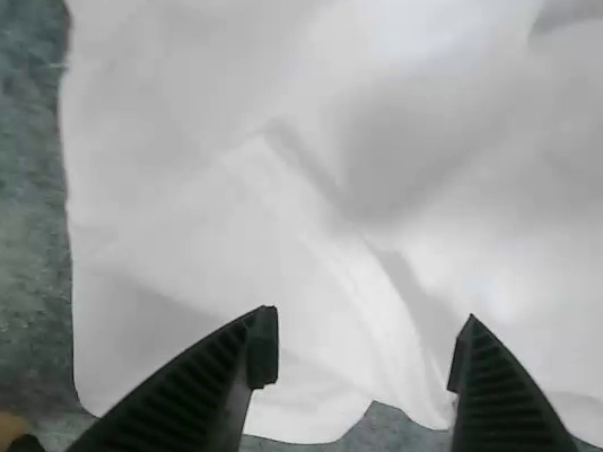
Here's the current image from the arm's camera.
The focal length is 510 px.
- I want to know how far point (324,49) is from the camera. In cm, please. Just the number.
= 14.4
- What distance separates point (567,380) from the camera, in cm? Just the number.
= 19.6
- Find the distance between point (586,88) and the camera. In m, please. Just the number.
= 0.147
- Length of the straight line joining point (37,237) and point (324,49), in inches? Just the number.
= 4.4
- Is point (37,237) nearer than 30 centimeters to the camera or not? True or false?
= True
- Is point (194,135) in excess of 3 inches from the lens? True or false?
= True
